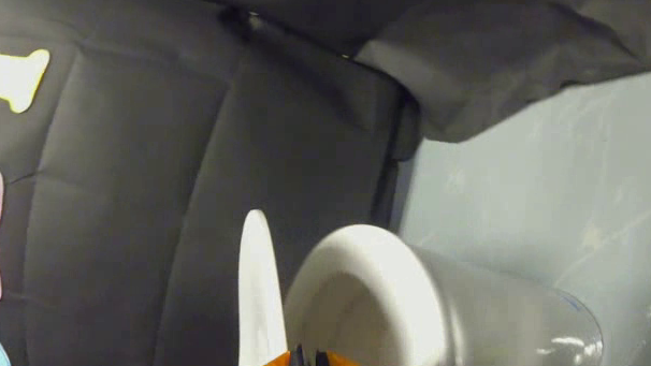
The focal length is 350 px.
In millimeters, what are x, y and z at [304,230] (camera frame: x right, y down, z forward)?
(-46, 118, 763)

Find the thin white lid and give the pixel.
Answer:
(257, 298)

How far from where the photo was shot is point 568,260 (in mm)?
440

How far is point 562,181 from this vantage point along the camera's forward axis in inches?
19.41

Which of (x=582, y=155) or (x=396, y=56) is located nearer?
(x=582, y=155)

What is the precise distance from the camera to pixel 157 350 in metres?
0.66

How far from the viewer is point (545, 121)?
1.799 feet

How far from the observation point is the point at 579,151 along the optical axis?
0.47 metres

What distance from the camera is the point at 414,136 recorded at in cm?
90.8

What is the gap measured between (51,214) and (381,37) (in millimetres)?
858

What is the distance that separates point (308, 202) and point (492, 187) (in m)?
0.39

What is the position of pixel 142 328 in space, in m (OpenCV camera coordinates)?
(-0.411, 0.366, 0.646)

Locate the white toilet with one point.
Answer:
[517, 351]

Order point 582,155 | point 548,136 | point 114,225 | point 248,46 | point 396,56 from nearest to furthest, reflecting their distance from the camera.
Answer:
point 582,155, point 548,136, point 114,225, point 248,46, point 396,56

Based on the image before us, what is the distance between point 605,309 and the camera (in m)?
0.34

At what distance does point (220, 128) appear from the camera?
2.233 feet

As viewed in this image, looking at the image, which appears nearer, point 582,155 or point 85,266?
point 582,155

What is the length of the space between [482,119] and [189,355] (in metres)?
0.92

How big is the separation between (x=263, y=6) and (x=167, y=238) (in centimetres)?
61.1
